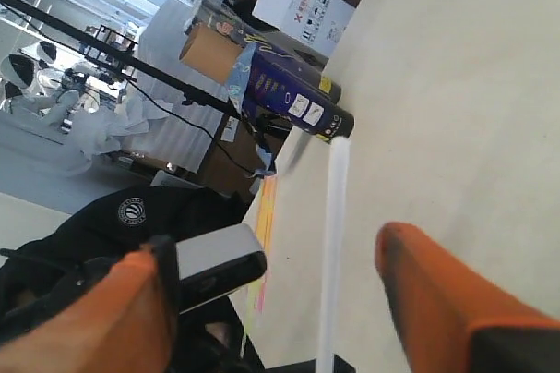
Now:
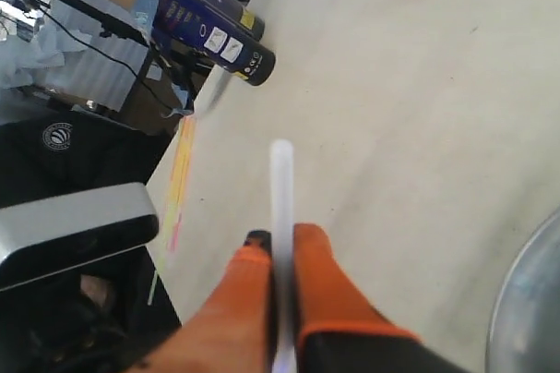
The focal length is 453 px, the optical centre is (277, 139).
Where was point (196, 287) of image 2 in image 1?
[287, 347]
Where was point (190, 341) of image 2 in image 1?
on the gripper
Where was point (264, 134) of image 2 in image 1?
[347, 193]
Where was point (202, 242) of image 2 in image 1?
[290, 301]
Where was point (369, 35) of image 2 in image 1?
[450, 95]
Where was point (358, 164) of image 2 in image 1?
[450, 222]
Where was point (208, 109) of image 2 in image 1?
[289, 169]
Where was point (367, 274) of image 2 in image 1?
hidden
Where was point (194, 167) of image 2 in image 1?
[277, 226]
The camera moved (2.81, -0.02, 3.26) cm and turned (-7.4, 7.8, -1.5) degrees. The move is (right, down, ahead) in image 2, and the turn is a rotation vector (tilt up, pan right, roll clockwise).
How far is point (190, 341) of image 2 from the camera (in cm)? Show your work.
In image 1: it moves with the camera, so can't triangulate
Estimated depth ≈ 6.8 cm
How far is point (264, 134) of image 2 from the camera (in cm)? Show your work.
In image 1: (347, 193)
Lens distortion: small
Corrected for the turn = (347, 193) rotated by (7.4, -7.8, 1.5) degrees = (284, 135)
Disparity in x = 284 − 264 = 20 px
Pixels from centre = 284 − 277 = 7 px
Depth = (focal length × move right − pixels from centre × move ahead) / disparity = (453 × 2.81 − 7 × 3.26) / 20 = (1272.93 − 22.82) / 20 = 1250.11 / 20 = 62.5 cm
